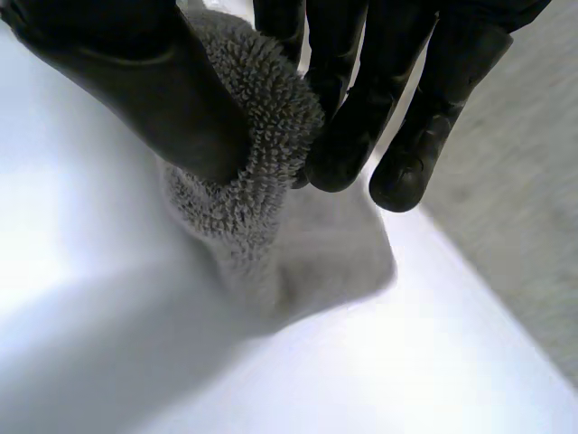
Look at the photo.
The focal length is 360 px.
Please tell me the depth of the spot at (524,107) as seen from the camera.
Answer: 0.553 m or so.
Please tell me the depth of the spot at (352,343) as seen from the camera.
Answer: 0.357 m or so.
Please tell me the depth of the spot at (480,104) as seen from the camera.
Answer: 0.588 m or so.
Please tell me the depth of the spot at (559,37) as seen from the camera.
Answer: 0.514 m or so.
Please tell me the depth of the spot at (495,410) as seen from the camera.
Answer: 0.424 m or so.
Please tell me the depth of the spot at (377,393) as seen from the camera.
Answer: 0.333 m or so.
